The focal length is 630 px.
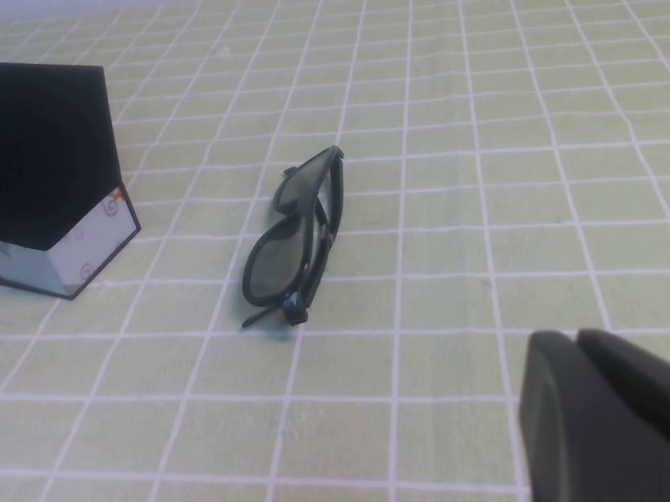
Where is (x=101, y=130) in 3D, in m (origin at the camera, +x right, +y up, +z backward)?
(-0.134, 0.078, -0.369)

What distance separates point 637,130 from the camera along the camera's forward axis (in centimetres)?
42.5

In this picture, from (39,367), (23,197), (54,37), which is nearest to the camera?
(39,367)

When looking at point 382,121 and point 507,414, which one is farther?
point 382,121

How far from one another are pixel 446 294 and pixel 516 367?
5.8cm

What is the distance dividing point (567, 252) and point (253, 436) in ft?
0.632

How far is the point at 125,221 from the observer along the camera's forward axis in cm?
40.2

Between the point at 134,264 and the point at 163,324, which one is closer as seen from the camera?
the point at 163,324

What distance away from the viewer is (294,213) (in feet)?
1.201

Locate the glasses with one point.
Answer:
(296, 236)

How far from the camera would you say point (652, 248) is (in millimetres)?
340

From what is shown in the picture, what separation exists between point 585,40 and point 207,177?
1.104ft

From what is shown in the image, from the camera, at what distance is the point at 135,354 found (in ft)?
1.086

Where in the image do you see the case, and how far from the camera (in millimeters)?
(51,156), 382 millimeters

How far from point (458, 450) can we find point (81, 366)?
19.4cm

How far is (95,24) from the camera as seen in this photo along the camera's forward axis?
740 millimetres

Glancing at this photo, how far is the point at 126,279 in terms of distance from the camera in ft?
1.241

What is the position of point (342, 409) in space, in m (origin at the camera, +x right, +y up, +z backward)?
(0.004, -0.066, -0.287)

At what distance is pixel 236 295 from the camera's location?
0.355m
